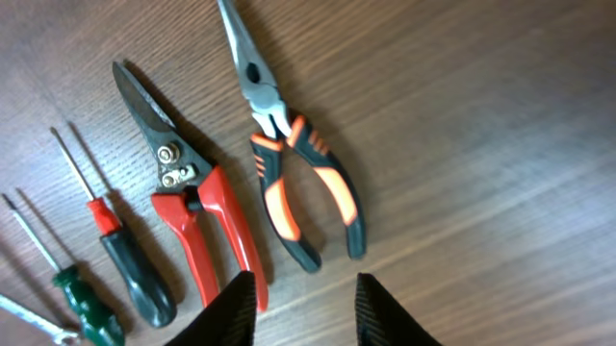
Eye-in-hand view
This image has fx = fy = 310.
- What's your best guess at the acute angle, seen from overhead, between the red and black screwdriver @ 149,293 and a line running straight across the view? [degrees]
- about 65 deg
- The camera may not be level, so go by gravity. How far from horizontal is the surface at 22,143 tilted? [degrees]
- about 0 deg
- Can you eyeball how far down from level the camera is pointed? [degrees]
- about 72 deg
